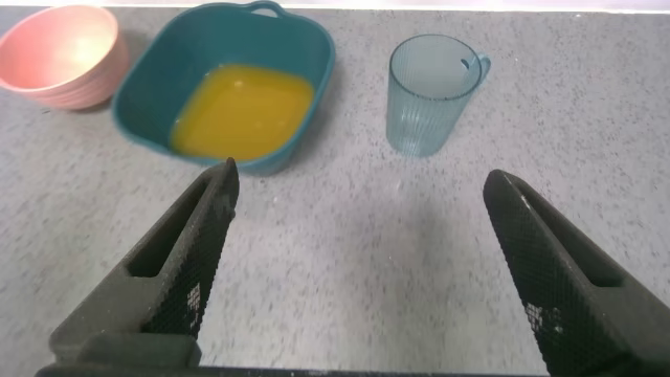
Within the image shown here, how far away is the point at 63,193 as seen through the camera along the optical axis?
40.0 centimetres

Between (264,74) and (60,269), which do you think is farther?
(264,74)

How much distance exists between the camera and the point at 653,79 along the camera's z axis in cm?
43.1

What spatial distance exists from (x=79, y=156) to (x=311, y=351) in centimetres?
37.1

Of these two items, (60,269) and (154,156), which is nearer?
(60,269)

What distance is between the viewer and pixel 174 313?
0.075 m

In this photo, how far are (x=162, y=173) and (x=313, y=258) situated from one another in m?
0.212

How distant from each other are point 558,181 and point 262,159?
0.322 m

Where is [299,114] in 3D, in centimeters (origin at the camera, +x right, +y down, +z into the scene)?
(-4.1, -9.8, 42.9)

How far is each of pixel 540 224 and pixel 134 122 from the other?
1.272 ft

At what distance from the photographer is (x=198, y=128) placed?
0.428 meters

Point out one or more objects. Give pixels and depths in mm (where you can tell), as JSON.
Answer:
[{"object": "cup", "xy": [433, 94]}, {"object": "liquid", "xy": [243, 108], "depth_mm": 440}]

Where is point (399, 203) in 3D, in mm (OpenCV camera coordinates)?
(73, 12, 372)

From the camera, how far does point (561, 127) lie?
406mm

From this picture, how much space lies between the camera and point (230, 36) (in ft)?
1.412

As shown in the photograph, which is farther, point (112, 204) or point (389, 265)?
point (112, 204)

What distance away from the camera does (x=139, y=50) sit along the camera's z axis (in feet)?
1.643

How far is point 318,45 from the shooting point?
15.34 inches
